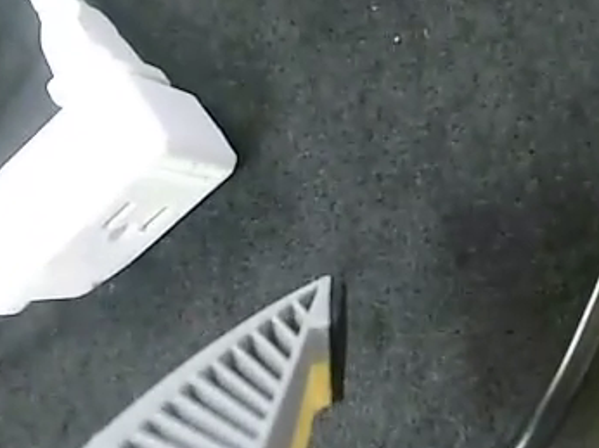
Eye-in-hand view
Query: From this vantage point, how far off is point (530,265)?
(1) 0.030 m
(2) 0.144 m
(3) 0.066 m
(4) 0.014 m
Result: 2
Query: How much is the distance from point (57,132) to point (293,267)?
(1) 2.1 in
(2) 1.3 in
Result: 1
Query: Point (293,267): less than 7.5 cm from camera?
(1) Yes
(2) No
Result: 2
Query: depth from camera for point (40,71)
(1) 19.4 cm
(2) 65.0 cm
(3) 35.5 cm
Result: 1
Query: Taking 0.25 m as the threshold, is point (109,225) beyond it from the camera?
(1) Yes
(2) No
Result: 2
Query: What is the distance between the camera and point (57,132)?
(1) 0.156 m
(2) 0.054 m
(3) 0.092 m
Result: 1
